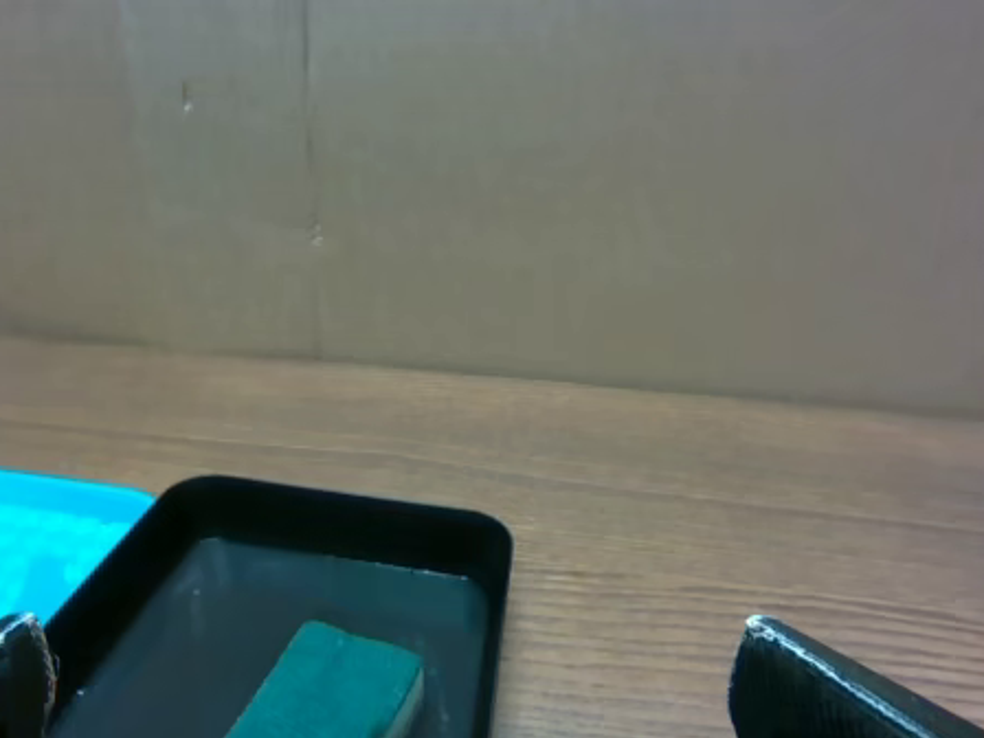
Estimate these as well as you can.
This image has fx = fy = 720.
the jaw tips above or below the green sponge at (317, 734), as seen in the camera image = above
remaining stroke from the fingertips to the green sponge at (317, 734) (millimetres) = 112
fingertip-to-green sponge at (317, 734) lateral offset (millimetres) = 26 to the left
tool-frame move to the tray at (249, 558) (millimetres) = 77 to the left, then 174 down, then 245 forward
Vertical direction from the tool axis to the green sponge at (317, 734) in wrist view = down
